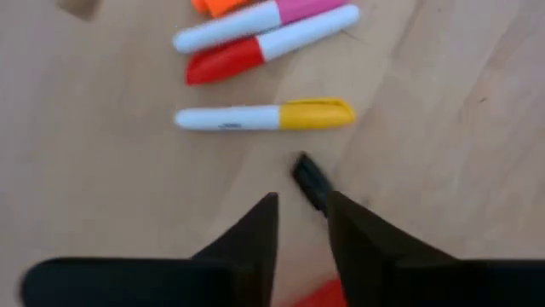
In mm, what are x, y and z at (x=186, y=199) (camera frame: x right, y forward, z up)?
(-46, 144, -23)

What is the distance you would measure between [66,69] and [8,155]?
5.3 cm

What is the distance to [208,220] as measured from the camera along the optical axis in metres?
0.146

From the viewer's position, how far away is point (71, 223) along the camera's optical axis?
0.144m

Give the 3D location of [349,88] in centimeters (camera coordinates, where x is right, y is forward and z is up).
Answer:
(3.8, 14.0, 3.4)

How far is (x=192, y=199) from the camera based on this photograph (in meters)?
0.144

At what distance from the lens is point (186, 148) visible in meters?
0.140

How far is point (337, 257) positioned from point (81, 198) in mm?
132

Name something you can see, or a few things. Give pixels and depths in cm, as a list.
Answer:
- white-and-yellow marker (265, 117): 13.2 cm
- dark marker (311, 181): 14.0 cm

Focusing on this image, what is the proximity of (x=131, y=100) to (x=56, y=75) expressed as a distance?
3.7cm

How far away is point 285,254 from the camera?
0.151 metres

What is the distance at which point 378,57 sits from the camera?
0.138 m

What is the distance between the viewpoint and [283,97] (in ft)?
0.456

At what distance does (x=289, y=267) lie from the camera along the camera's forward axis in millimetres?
152

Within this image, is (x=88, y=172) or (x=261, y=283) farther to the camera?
(x=88, y=172)

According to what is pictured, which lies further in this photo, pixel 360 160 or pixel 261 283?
pixel 360 160

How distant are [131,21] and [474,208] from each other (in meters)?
0.204
